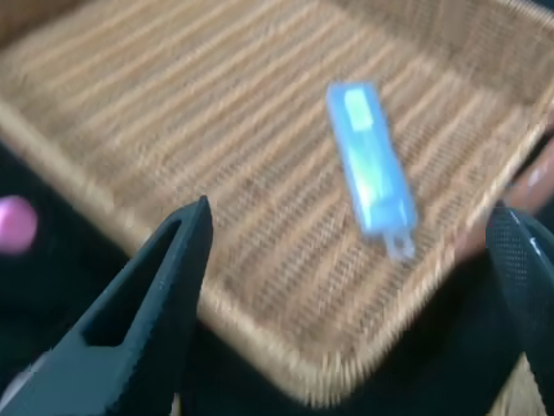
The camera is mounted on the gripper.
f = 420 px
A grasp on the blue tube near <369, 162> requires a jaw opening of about 3.6 cm.
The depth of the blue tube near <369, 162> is 27.1 cm.
